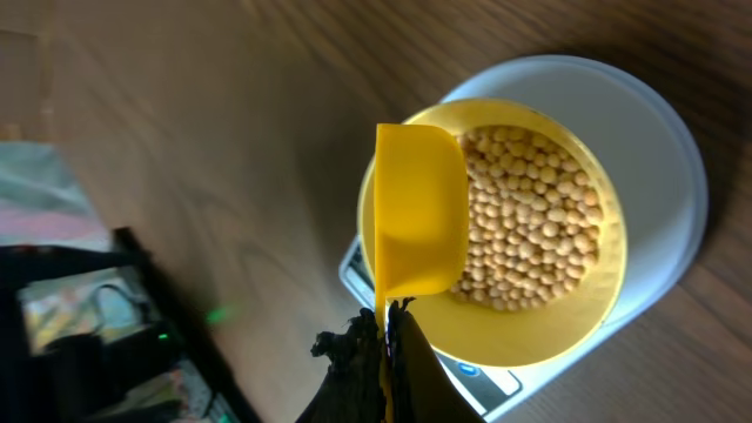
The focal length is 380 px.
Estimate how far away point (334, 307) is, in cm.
34.0
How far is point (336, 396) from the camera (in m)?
0.063
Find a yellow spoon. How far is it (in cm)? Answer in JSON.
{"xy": [418, 170], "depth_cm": 11.9}
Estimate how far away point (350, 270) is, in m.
0.300
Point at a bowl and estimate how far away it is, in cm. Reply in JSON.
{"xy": [484, 336], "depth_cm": 18.5}
